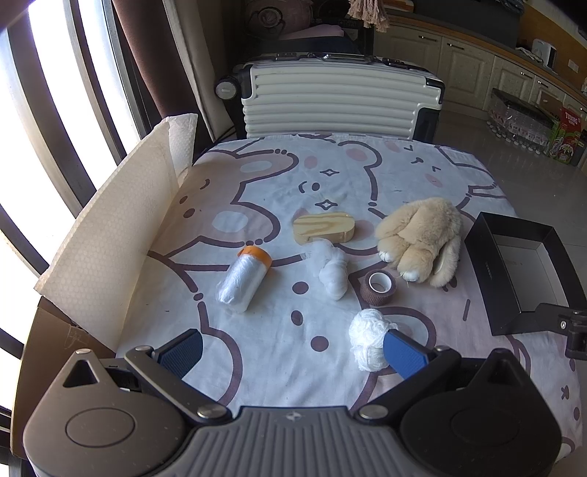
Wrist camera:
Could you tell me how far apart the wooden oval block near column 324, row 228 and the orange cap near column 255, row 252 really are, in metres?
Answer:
0.110 metres
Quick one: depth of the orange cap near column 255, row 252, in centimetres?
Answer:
36.0 centimetres
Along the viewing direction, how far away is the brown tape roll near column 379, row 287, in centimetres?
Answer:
35.8 centimetres
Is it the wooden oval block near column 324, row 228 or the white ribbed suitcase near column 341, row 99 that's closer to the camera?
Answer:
the wooden oval block
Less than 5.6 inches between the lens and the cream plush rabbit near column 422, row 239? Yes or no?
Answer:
no
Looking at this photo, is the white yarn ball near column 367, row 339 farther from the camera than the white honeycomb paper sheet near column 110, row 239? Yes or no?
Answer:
no
